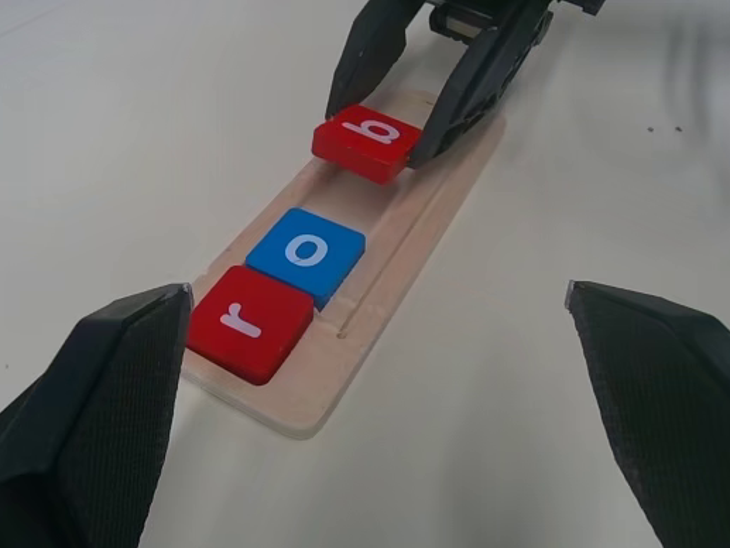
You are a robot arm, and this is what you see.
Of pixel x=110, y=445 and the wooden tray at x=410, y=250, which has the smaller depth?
pixel x=110, y=445
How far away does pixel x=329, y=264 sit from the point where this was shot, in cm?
17.8 centimetres
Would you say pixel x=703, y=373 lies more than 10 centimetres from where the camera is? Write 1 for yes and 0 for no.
0
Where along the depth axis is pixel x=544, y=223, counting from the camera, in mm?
211 millimetres
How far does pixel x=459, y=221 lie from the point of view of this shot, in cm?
21.1 centimetres
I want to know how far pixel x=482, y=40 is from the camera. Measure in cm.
20.8 centimetres
